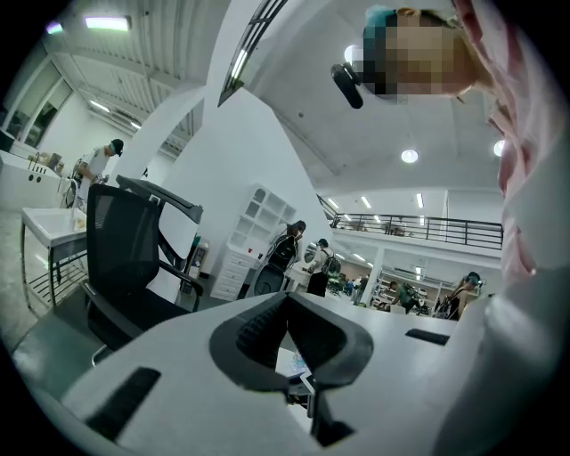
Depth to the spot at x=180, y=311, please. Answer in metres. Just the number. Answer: 0.60
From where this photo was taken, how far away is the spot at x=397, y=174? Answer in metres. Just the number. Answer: 4.49
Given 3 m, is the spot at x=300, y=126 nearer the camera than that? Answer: No
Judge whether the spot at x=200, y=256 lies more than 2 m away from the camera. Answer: No
